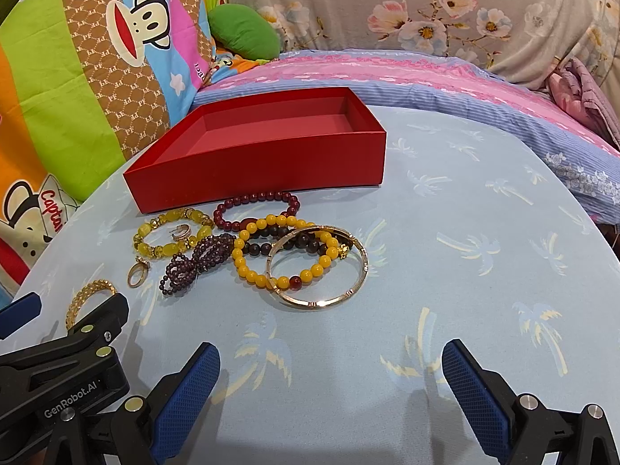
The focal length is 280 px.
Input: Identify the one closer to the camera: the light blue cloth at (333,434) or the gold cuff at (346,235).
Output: the light blue cloth
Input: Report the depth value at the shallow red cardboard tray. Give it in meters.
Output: 0.194 m
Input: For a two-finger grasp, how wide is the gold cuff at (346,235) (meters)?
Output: 0.066 m
